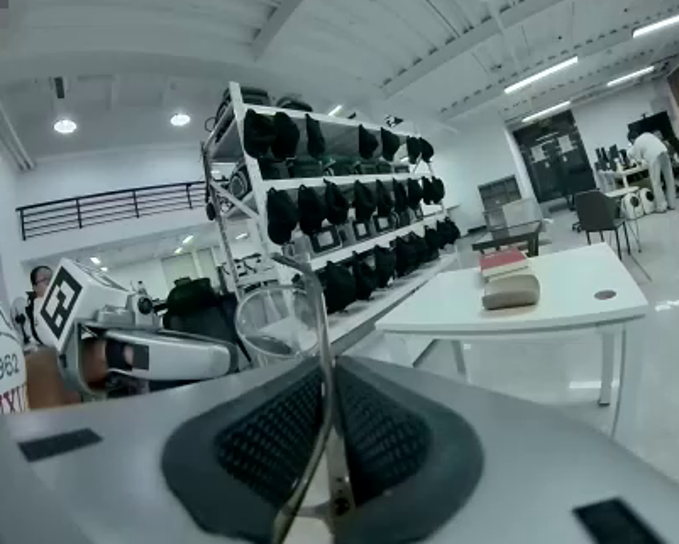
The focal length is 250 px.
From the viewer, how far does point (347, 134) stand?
165.0 centimetres

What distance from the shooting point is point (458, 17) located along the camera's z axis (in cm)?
165.0

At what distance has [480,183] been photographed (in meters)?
4.703

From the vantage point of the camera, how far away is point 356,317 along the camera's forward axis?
4.623ft

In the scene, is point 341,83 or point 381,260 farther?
point 341,83

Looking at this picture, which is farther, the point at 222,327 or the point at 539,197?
the point at 539,197

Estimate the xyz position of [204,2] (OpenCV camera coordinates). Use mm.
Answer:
(-911, -1716, 982)

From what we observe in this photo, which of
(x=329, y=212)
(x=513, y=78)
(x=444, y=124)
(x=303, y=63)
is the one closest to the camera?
(x=329, y=212)

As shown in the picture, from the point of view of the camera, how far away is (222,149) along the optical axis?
1.289m

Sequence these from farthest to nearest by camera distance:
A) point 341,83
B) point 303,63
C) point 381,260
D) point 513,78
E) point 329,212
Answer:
point 513,78 > point 341,83 > point 303,63 > point 381,260 > point 329,212

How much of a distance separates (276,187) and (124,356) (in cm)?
103.8

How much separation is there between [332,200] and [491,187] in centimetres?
475.4

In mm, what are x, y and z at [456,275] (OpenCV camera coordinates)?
(554, 27, 1165)

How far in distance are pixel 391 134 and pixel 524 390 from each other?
6.162 ft

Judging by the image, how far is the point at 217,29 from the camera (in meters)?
1.253

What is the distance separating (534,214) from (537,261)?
2144 mm

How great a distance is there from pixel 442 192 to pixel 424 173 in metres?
0.247

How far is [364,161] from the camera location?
1868 mm

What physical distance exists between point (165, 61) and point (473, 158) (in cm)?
535.5

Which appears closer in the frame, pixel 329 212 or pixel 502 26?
pixel 329 212

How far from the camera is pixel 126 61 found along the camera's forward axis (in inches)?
43.91

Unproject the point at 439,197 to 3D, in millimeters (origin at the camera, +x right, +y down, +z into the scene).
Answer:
(910, -653, 2150)

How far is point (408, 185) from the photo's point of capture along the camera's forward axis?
1.897 m
